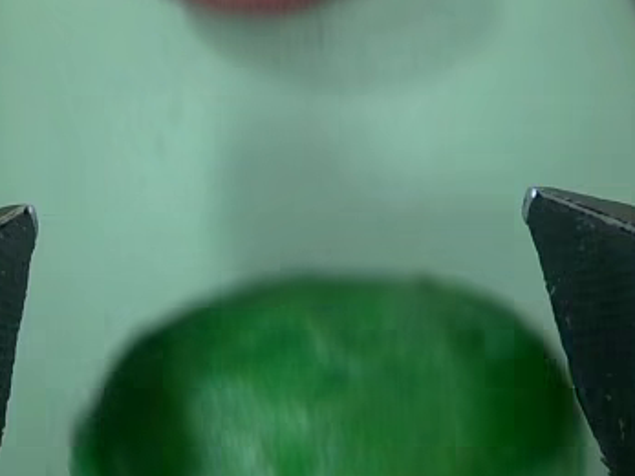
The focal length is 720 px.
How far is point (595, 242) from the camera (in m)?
0.085
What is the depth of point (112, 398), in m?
0.098
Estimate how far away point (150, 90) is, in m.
0.173
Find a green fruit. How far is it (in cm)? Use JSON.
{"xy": [333, 449], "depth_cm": 8.4}
